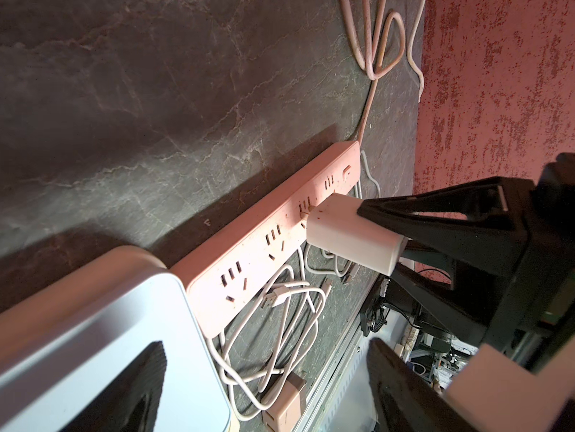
Operator: After swapping the positions of the pink power strip and the white charger block @ column 343, row 233 in an editor, which side of the white charger block @ column 343, row 233 is the pink power strip on, left or right?
Robot: right
Operator: If a caption for this image read 'the pink power strip is on the left, the white charger block @ column 343, row 233 is on the right', would the caption contain an error?
Robot: no
